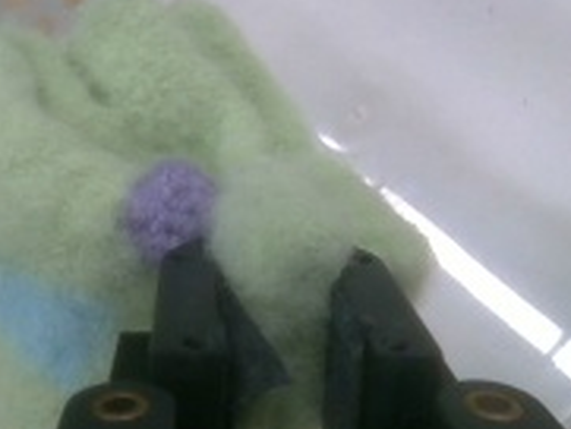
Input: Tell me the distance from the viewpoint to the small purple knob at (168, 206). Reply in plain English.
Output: About 0.094 m from the camera.
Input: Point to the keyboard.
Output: No keyboard in view, so I can't say.
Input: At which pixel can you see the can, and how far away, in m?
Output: The camera can't see the can from here.
